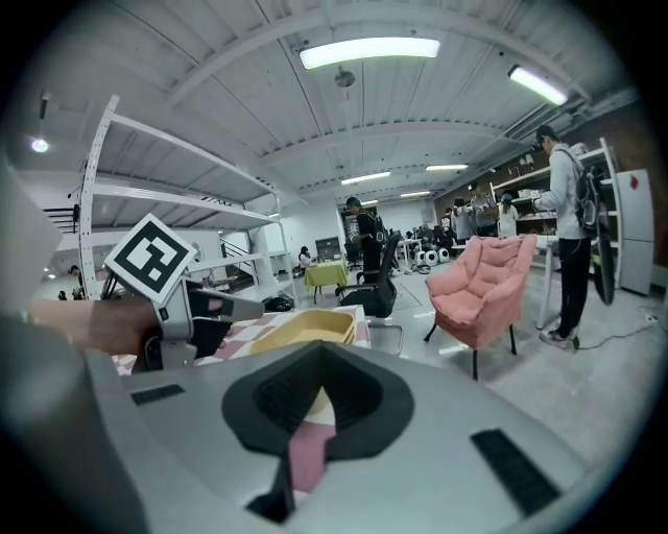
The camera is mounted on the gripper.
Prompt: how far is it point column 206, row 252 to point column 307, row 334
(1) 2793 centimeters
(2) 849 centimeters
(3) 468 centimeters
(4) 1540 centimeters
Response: 3

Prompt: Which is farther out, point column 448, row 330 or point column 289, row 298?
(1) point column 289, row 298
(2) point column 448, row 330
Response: 1

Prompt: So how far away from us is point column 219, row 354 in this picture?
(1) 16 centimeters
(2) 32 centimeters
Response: 2

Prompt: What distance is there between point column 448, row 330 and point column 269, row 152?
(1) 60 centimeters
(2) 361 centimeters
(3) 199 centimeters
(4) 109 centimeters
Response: 2

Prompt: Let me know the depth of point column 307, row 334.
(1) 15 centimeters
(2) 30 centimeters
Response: 2

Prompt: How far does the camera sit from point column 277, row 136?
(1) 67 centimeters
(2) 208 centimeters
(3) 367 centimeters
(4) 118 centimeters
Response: 2

